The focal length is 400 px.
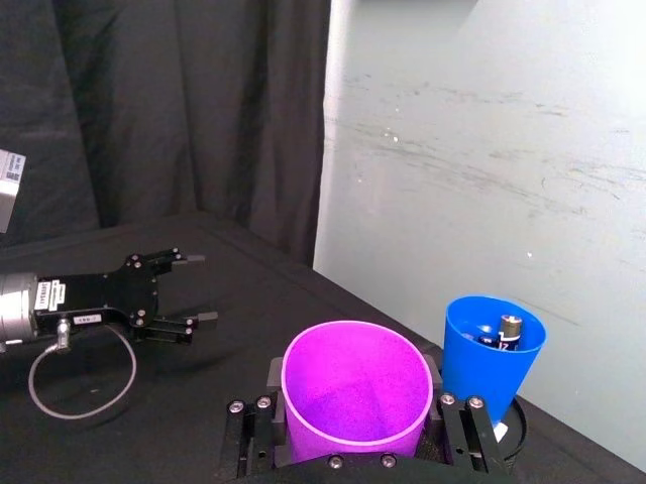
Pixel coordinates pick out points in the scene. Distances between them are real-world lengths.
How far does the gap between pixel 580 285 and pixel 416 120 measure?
0.422 metres

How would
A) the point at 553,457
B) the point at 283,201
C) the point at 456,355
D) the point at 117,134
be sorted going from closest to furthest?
the point at 456,355, the point at 553,457, the point at 117,134, the point at 283,201

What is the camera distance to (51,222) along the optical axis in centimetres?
71.6

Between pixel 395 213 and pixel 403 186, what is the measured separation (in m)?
0.067

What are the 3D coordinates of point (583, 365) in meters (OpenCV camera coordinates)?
(0.450, 0.212, 0.677)

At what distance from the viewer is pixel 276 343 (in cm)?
50.4

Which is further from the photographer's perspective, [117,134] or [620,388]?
[117,134]

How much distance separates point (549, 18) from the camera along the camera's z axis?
58.7cm

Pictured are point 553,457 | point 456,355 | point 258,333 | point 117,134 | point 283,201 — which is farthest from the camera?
point 283,201

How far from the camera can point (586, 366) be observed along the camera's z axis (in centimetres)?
67.3

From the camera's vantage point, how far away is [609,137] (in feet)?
1.872

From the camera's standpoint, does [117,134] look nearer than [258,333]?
No

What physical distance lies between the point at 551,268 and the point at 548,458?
38.2 cm

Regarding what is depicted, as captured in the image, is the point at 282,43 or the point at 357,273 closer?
the point at 282,43

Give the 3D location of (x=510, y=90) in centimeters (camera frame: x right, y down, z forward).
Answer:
(31.1, -25.2, 65.1)

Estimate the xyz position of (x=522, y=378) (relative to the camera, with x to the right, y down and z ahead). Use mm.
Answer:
(129, 88, 255)

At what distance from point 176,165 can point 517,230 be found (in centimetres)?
67.2

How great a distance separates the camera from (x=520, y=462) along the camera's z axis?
37.2 centimetres

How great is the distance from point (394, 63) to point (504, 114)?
255mm

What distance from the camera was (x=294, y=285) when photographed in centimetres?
63.4

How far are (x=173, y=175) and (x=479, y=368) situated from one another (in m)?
0.737

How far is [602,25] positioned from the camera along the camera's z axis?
1.788ft

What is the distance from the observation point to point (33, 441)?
13.96 inches
